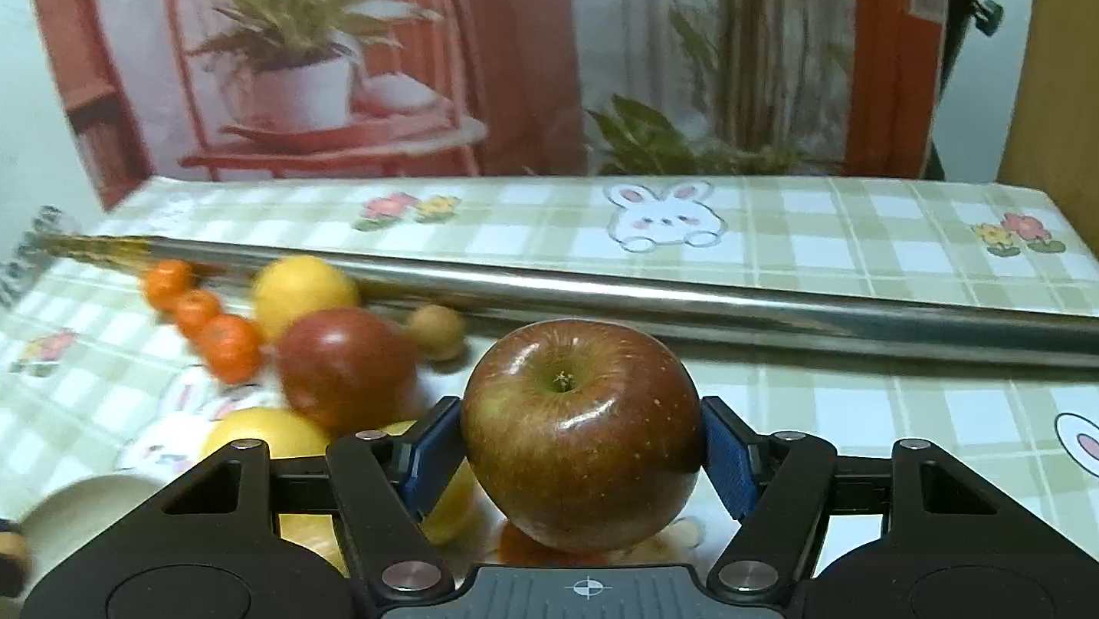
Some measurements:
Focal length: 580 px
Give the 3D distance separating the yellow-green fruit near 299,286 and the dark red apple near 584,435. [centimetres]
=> 19.5 centimetres
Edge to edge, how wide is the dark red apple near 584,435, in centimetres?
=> 5.3 centimetres
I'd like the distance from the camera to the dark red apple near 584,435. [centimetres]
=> 11.3 centimetres
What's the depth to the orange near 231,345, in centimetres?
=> 25.4 centimetres
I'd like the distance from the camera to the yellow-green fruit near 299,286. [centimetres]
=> 25.1 centimetres
